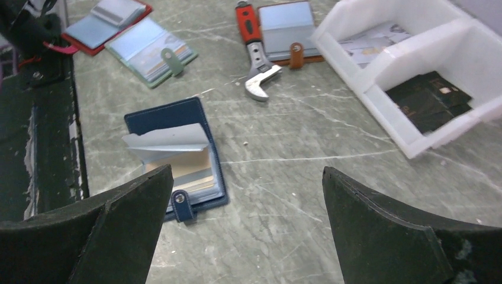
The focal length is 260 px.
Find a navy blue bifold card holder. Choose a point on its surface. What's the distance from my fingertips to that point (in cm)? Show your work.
Where the fingertips would meet: at (245, 173), depth ~ 14.9 cm
Navy blue bifold card holder: at (170, 119), depth ~ 33.5 cm
Ahead = object depth - fingertip depth = 33.5 - 14.9 = 18.6 cm
Right of the fingertips ~ -10.6 cm
Down from the fingertips ~ -4.6 cm
Distance = sqrt(ahead**2 + right**2 + down**2) = sqrt(18.6**2 + (-10.6)**2 + (-4.6)**2) = 21.9 cm
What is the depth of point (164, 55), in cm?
40.8
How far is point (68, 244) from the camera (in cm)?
6.8
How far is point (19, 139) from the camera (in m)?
0.391
